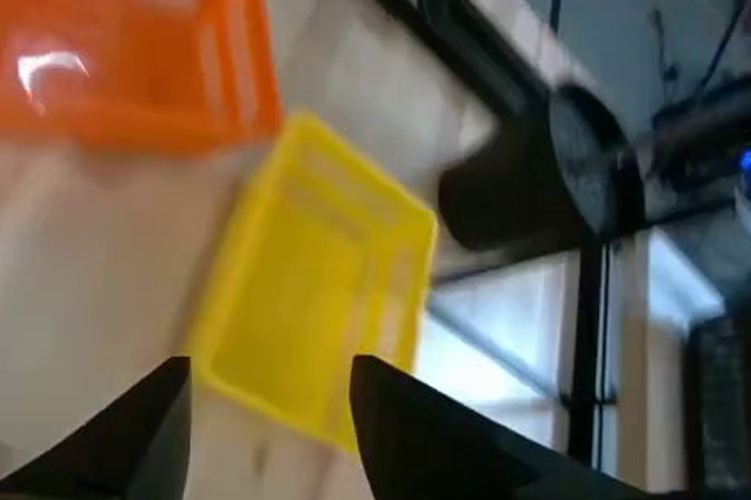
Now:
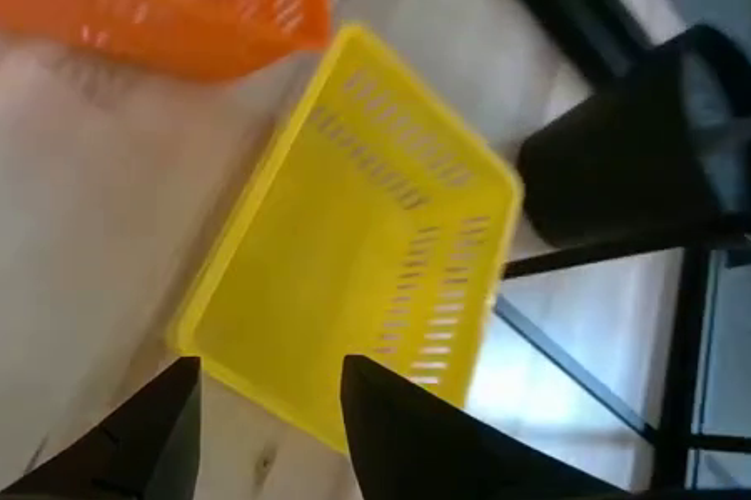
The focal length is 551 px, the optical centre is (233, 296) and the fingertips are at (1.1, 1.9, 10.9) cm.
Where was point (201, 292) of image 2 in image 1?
[211, 328]
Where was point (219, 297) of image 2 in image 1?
[229, 329]
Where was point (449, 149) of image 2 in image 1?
[382, 197]
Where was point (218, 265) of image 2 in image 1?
[224, 304]
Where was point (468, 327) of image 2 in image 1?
[408, 330]
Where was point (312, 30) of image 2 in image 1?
[269, 118]
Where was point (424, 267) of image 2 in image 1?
[372, 286]
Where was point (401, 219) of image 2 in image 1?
[352, 251]
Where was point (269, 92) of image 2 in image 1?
[236, 158]
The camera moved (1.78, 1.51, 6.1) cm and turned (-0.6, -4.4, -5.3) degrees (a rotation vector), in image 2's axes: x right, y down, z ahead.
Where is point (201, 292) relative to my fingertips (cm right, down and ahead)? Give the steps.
Match in image 1: (211, 328)
Lens distortion: small
With the camera's turn undone = (211, 328) rotated by (0.6, 4.4, 5.3) degrees = (251, 322)
Disparity in x = 251 - 201 = 50 px
Pixels from centre = 251 - 233 = 18 px
Depth = (focal length * move right - pixels from centre * move ahead) / disparity = (551 * 1.78 - 18 * 6.1) / 50 = (980.78 - 109.8) / 50 = 870.98 / 50 = 17.4 cm
Right of the camera = (x - centre x) * depth / focal length = (201 - 233) * 17.4 / 551 = -1.0 cm
Down from the camera = (y - centre y) * depth / focal length = (292 - 296) * 17.4 / 551 = -0.1 cm
From the fingertips = (right, down, depth) - fingertips = (-1.0, -0.1, 17.4) - (1.1, 1.9, 10.9) = (-2.1, -2.0, 6.5) cm
Between the fingers? no
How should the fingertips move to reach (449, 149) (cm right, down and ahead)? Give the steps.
Match in image 1: (382, 197)
Lens distortion: small
With the camera's turn undone = (382, 197) rotated by (0.6, 4.4, 5.3) degrees = (438, 205)
Disparity in y = 205 - 149 = 56 px
Pixels from centre = 205 - 296 = -91 px
Depth = (focal length * move down - pixels from centre * move ahead) / disparity = (551 * 1.51 - (-91) * 6.1) / 56 = (832.01 - (-555.1)) / 56 = 1387.11 / 56 = 24.8 cm
Right of the camera = (x - centre x) * depth / focal length = (449 - 233) * 24.8 / 551 = 9.7 cm
Down from the camera = (y - centre y) * depth / focal length = (149 - 296) * 24.8 / 551 = -6.6 cm
From the fingertips = (right, down, depth) - fingertips = (9.7, -6.6, 24.8) - (1.1, 1.9, 10.9) = (8.6, -8.5, 13.9) cm
Between the fingers? no
